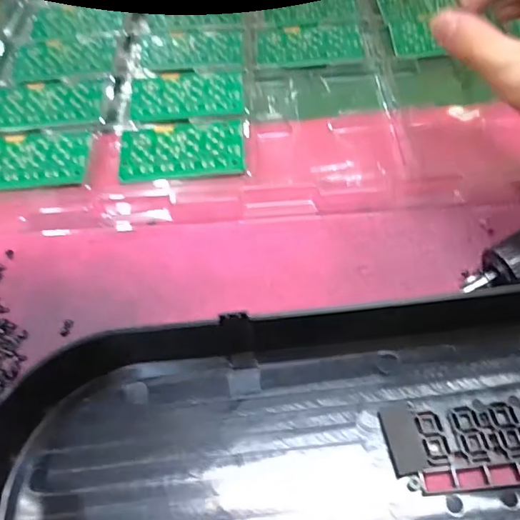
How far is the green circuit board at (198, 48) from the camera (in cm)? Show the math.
Edge pixels: (141, 54), (241, 45)
Actual span ~ 9.2 cm
Apparent span = sqrt((241 - 141)**2 + (54 - 45)**2) = 100 px
Focal length ~ 500 px
Depth = focal length * actual span / apparent span = 500 * 9.2 / 100 = 46.0 cm
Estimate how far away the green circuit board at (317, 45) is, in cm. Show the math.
Edge pixels: (256, 49), (362, 44)
Actual span ~ 9.7 cm
Apparent span = sqrt((362 - 256)**2 + (49 - 44)**2) = 106 px
Depth = focal length * actual span / apparent span = 500 * 9.7 / 106 = 45.8 cm
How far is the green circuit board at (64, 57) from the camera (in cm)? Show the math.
Edge pixels: (13, 64), (115, 52)
Actual span ~ 9.5 cm
Apparent span = sqrt((115 - 13)**2 + (64 - 52)**2) = 103 px
Depth = focal length * actual span / apparent span = 500 * 9.5 / 103 = 46.1 cm
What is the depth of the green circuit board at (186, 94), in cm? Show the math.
Edge pixels: (130, 102), (243, 91)
Actual span ~ 9.4 cm
Apparent span = sqrt((243 - 130)**2 + (102 - 91)**2) = 114 px
Depth = focal length * actual span / apparent span = 500 * 9.4 / 114 = 41.2 cm
